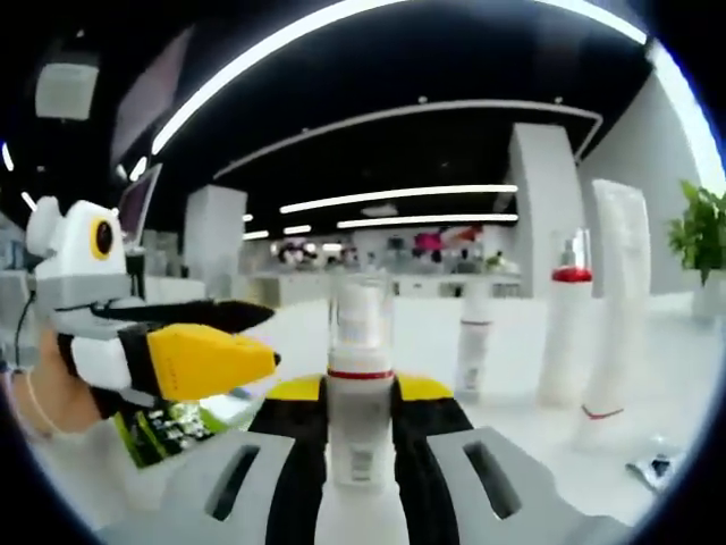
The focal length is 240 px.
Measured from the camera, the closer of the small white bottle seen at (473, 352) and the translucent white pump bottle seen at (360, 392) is the translucent white pump bottle.
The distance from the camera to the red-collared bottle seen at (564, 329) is 15.7 cm.
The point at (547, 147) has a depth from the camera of 182.1 cm.
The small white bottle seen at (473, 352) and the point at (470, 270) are 420.3 cm apart.
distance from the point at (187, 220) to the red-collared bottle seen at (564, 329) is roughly 548.7 cm
